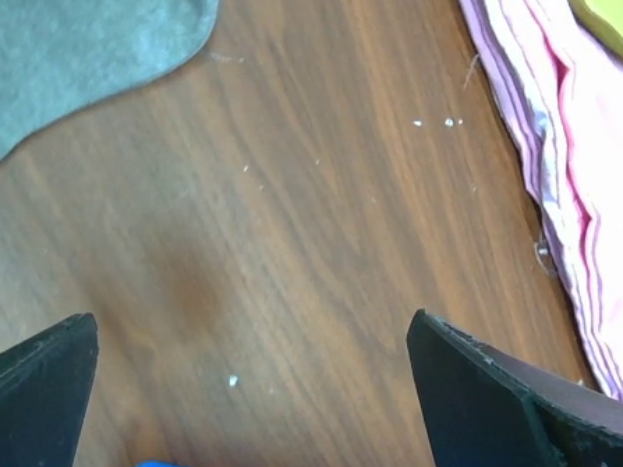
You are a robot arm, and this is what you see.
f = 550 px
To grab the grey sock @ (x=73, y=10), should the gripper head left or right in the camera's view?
Left.

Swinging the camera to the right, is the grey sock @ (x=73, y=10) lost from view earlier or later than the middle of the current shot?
Earlier.

